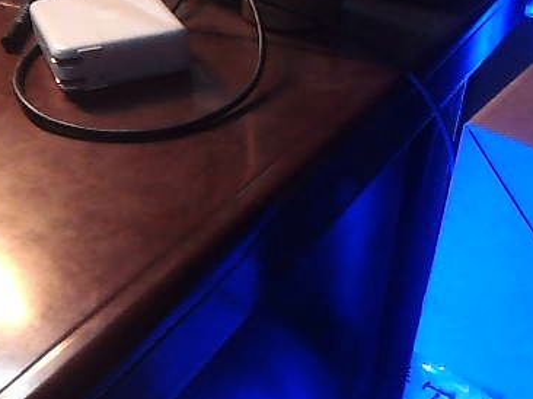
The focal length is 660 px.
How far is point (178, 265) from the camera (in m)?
0.28
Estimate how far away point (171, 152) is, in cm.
34.3
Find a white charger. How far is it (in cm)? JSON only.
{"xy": [102, 37], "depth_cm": 38.4}
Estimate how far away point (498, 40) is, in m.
0.58
